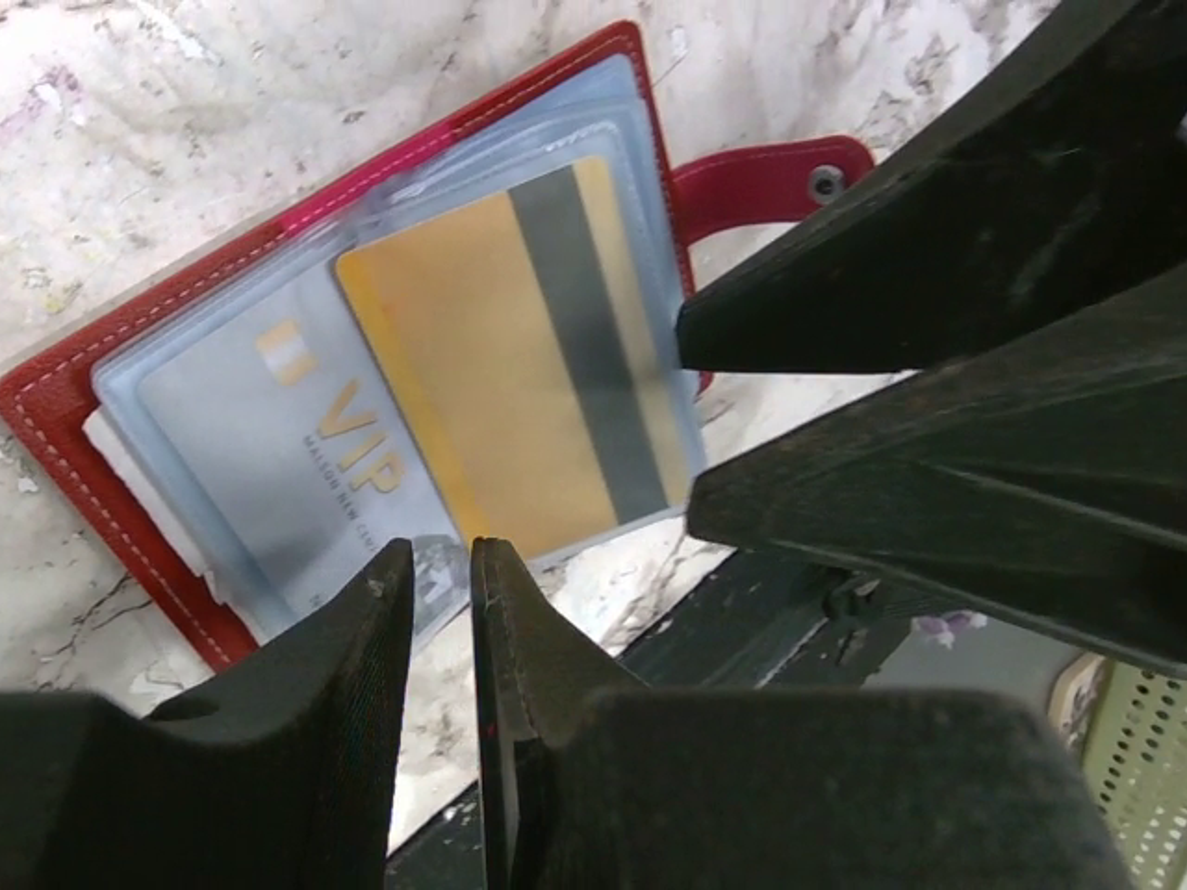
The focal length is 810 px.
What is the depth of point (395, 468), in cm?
17.0
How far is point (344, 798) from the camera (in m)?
0.072
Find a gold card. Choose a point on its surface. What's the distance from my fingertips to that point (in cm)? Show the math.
Where the fingertips would meet: at (443, 555), depth ~ 14.9 cm
Gold card: at (494, 295), depth ~ 15.7 cm
Ahead = object depth - fingertip depth = 15.7 - 14.9 = 0.8 cm
Right of the fingertips ~ 1.0 cm
Down from the fingertips ~ -5.0 cm
Total distance = sqrt(ahead**2 + right**2 + down**2) = sqrt(0.8**2 + 1.0**2 + (-5.0)**2) = 5.2 cm
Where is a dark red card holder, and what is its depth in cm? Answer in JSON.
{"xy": [733, 190], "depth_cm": 21.1}
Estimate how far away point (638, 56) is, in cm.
19.1
